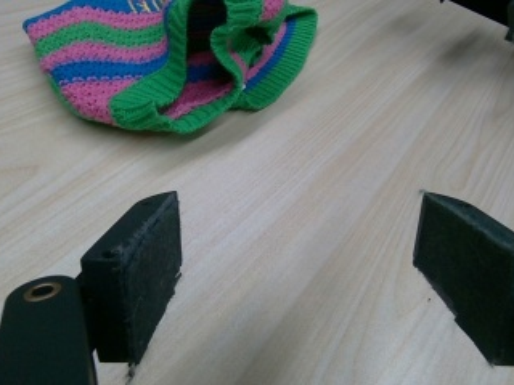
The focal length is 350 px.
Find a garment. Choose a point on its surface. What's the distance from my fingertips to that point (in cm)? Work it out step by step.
Where the fingertips would meet: at (298, 215), depth ≈ 11.4 cm
Garment: at (153, 63), depth ≈ 20.3 cm
Forward = object depth - fingertip depth = 20.3 - 11.4 = 8.9 cm
Right of the fingertips ≈ -7.7 cm
Down from the fingertips ≈ -8.3 cm
Distance = √(forward² + right² + down²) = √(8.9² + (-7.7)² + (-8.3)²) = 14.4 cm
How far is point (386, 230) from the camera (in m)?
0.178
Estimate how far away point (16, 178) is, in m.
0.156
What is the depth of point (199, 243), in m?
0.154
